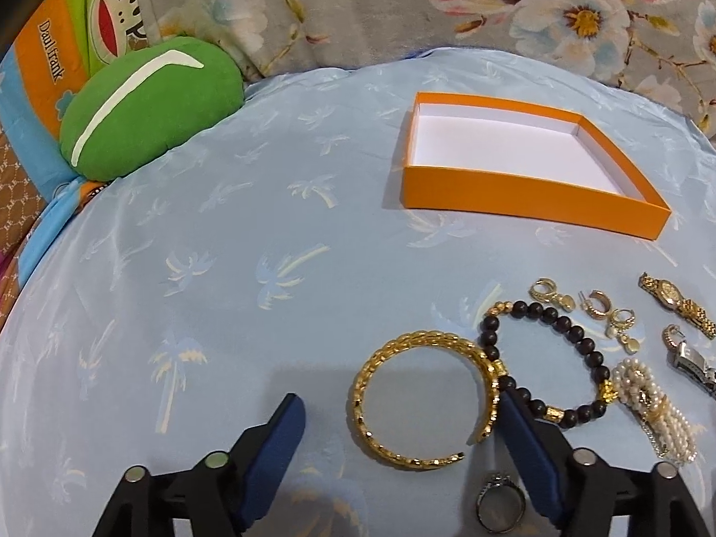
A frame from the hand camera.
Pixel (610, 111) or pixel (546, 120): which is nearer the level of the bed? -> Pixel (546, 120).
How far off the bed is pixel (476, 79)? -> 3.4 cm.
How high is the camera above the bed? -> 12.0 cm.
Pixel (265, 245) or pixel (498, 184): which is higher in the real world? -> Pixel (498, 184).
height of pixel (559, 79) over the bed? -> 5.7 cm.
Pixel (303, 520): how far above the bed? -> 0.0 cm.
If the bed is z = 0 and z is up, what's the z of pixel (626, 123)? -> 3.0 cm.
